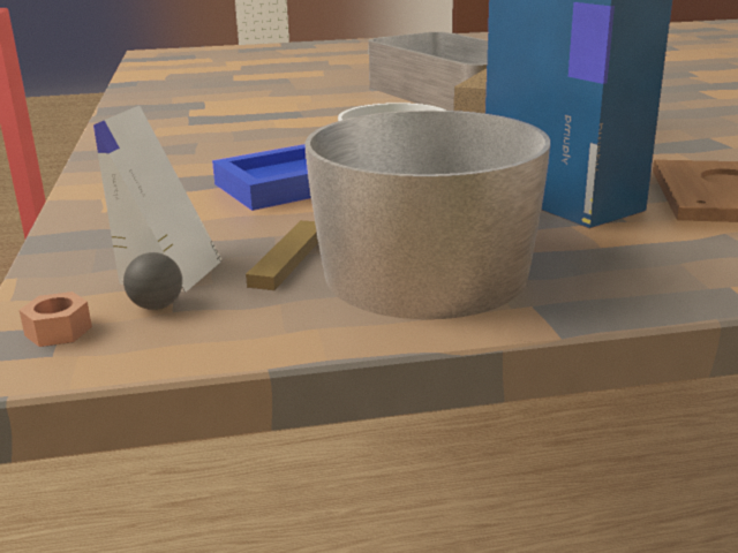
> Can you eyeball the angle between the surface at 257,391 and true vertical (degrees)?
About 0°
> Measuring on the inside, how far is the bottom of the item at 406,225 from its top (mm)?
About 66 millimeters
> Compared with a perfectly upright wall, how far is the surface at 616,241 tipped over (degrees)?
About 90°
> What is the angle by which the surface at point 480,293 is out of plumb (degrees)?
About 7°
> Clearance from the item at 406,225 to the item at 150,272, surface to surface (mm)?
About 68 millimeters
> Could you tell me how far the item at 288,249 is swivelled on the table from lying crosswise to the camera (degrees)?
About 74°
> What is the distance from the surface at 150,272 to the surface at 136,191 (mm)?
About 47 millimeters
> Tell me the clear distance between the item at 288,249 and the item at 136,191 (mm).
About 28 millimeters
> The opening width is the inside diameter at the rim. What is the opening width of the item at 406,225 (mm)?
About 113 millimeters
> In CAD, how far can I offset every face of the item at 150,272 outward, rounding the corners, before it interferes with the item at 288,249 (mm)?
About 32 millimeters
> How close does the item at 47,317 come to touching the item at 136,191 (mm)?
About 38 millimeters
